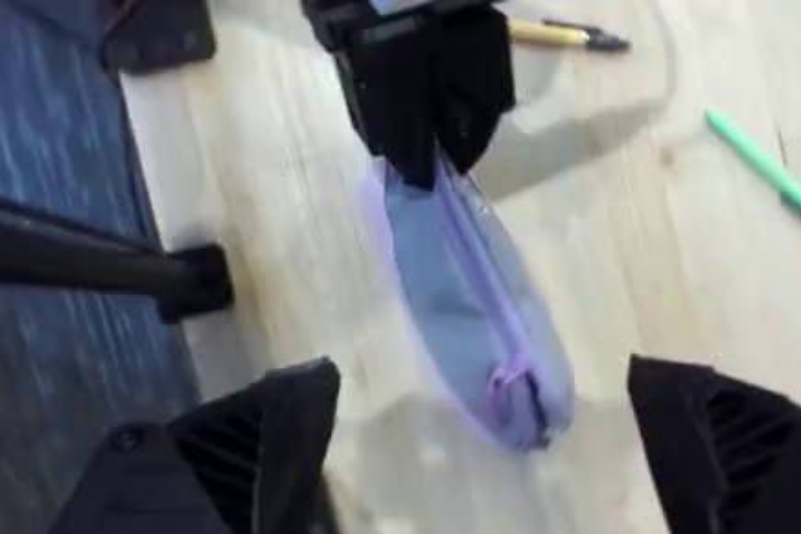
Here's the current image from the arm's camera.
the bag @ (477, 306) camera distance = 0.397m
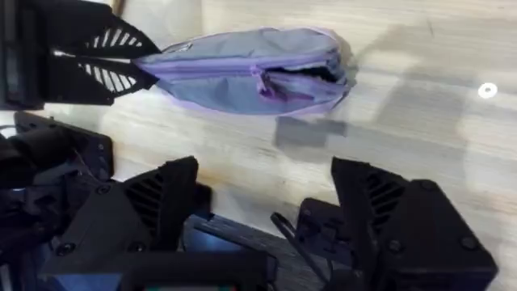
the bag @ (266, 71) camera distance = 0.232m
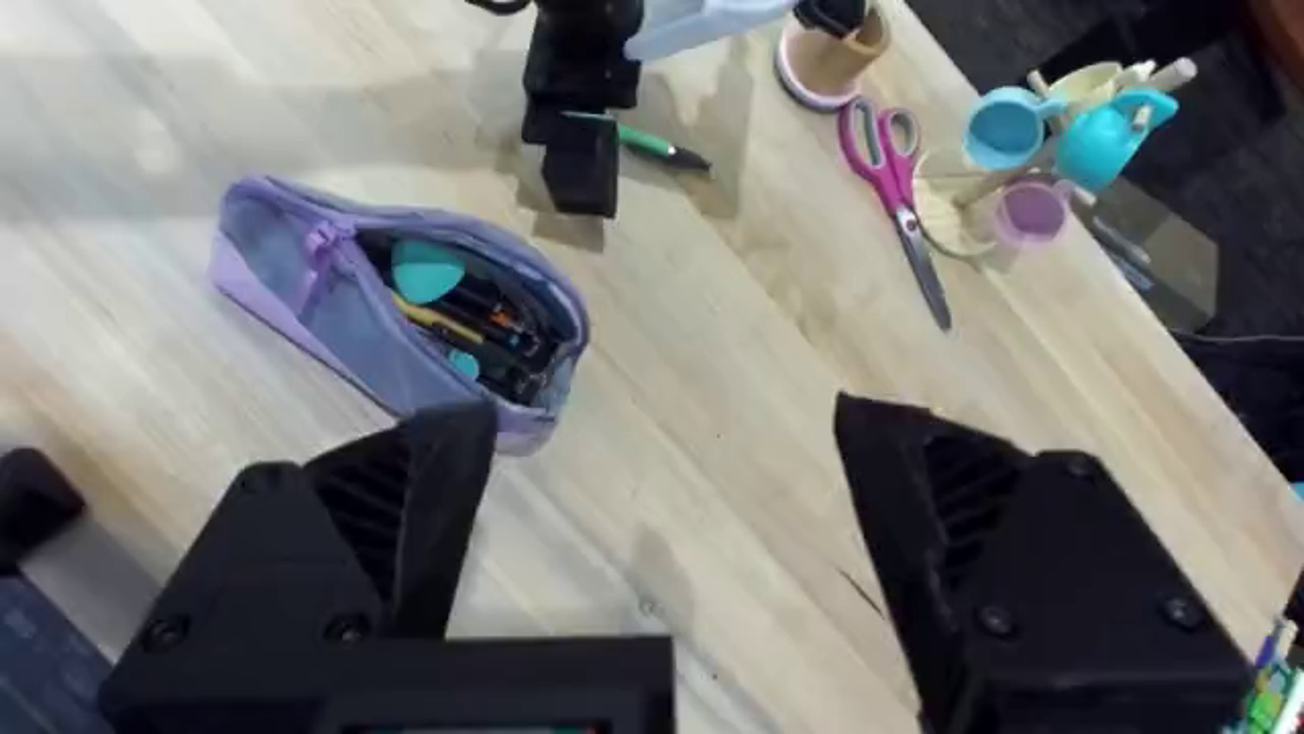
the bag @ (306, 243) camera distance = 0.383m
